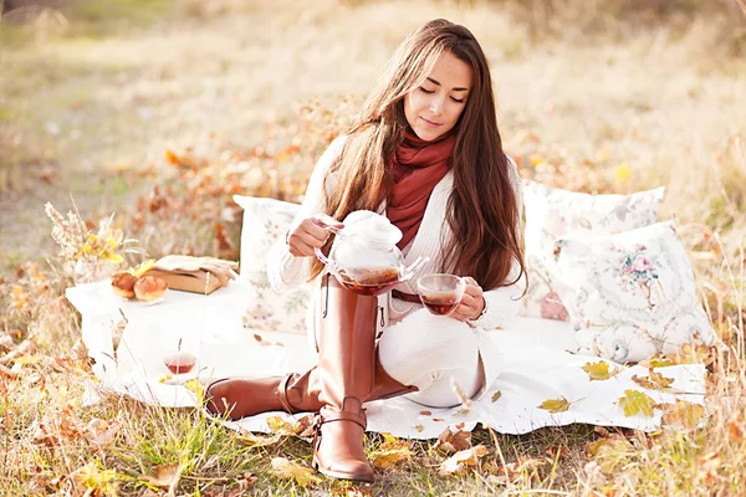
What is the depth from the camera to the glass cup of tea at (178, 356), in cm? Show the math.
Edges: (190, 349), (171, 374)
Real span parallel to the image plane ≈ 11.0 cm
Apparent span = √((190 − 171)² + (374 − 349)²) = 31 px
Focal length ≈ 900 px
Depth = focal length × real span ÷ apparent span = 900 × 11.0 ÷ 31 = 319.4 cm
